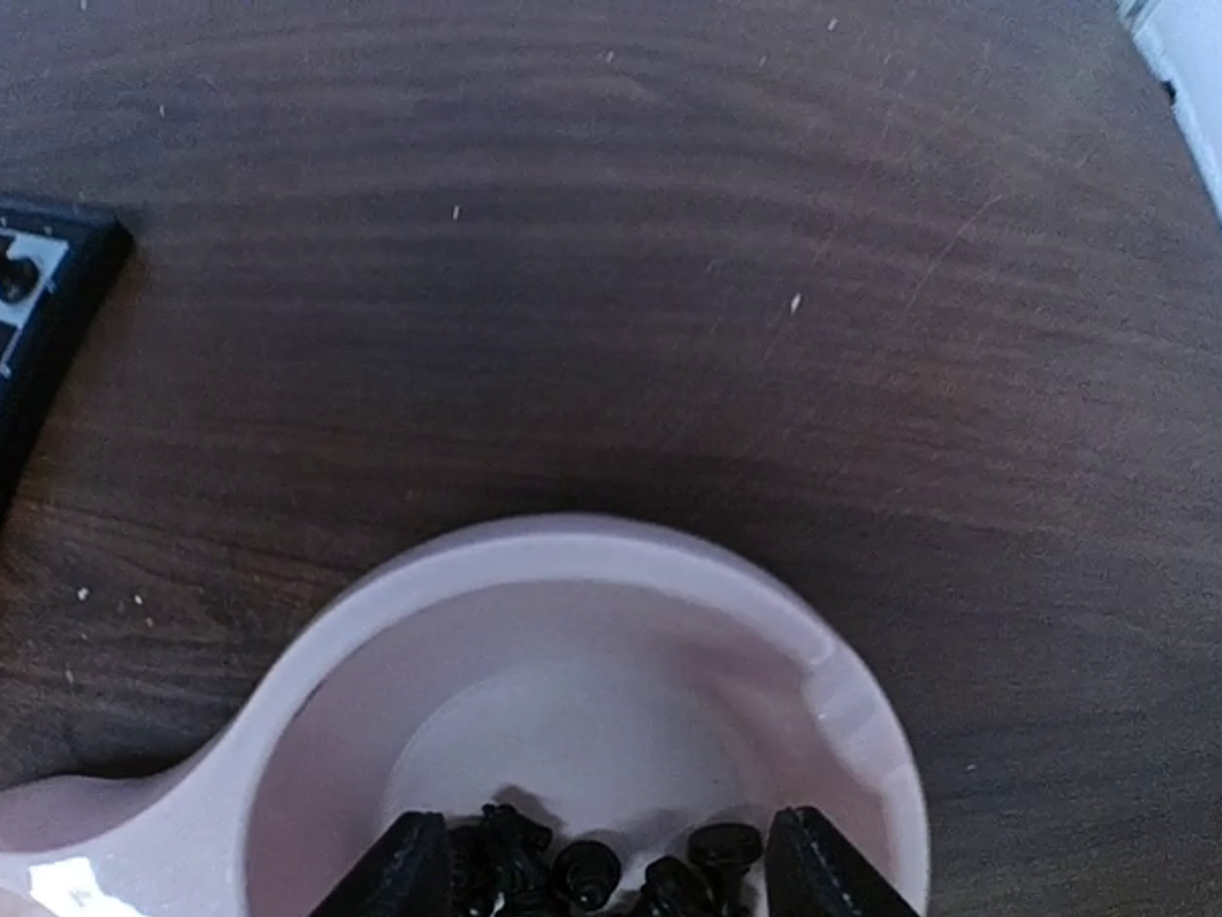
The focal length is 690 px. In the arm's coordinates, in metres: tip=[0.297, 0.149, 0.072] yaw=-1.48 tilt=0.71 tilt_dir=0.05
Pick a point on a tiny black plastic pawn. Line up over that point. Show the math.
Tiny black plastic pawn: at (585, 869)
Going straight down, the gripper lands at: (602, 790)
Error right in the picture ≈ -0.005 m
Error up in the picture ≈ -0.019 m
Picture right, in the arm's axes = (cos(yaw), sin(yaw)) = (cos(-1.48), sin(-1.48)) = (0.091, -0.996)
Picture up, in the arm's axes = (-sin(yaw), cos(yaw)) = (0.996, 0.091)
Move = error right × picture right + error up × picture up = -0.005 × (0.091, -0.996) + (-0.019) × (0.996, 0.091) = (-0.019, 0.003) m
New position = tip + move = (0.297, 0.149) + (-0.019, 0.003) = (0.278, 0.152) m
Length of the move = √((-0.019)² + 0.003²) = 0.019 m
Lined up before the move (within 0.02 m)? 0.019 < 0.02, so yes
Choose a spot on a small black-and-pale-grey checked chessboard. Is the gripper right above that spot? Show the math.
Small black-and-pale-grey checked chessboard: at (7, 353)
Going straight down, the gripper lands at: (602, 790)
Error right in the picture ≈ -0.191 m
Error up in the picture ≈ 0.117 m
Picture right, in the arm's axes = (cos(yaw), sin(yaw)) = (cos(-1.48), sin(-1.48)) = (0.091, -0.996)
Picture up, in the arm's axes = (-sin(yaw), cos(yaw)) = (0.996, 0.091)
Move = error right × picture right + error up × picture up = -0.191 × (0.091, -0.996) + 0.117 × (0.996, 0.091) = (0.099, 0.201) m
New position = tip + move = (0.297, 0.149) + (0.099, 0.201) = (0.396, 0.350) m
Length of the move = √(0.099² + 0.201²) = 0.224 m
Lined up (within 0.02 m)? 0.224 ≥ 0.02, so no
